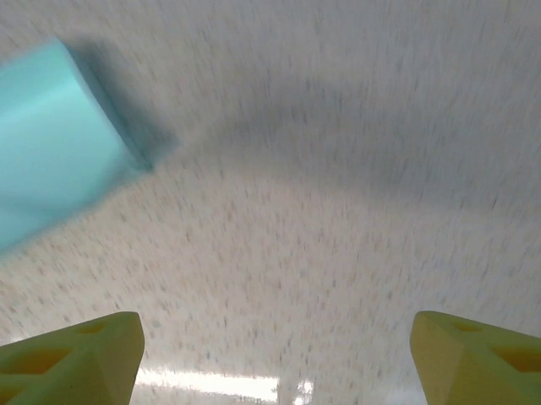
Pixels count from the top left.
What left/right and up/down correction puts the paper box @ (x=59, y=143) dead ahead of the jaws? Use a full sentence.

Aligning the claw with the paper box @ (x=59, y=143) in the gripper frame takes 6.8 inches to the left and 0.0 inches up.

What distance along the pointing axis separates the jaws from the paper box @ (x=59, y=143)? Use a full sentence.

Ignoring sideways offset, the paper box @ (x=59, y=143) is ahead of the fingertips along the tool axis by 7.4 inches.

